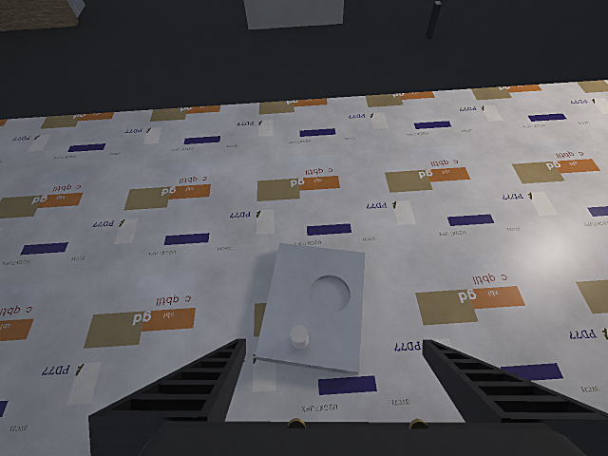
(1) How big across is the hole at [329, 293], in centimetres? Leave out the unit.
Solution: 3.7
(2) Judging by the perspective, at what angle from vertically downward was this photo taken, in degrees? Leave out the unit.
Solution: 33
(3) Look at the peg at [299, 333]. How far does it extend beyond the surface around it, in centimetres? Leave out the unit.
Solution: 2.1
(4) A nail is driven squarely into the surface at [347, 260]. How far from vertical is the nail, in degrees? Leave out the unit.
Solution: 0
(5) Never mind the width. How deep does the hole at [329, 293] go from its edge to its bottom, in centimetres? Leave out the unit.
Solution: 0.5
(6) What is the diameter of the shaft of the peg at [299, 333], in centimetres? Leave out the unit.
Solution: 1.4
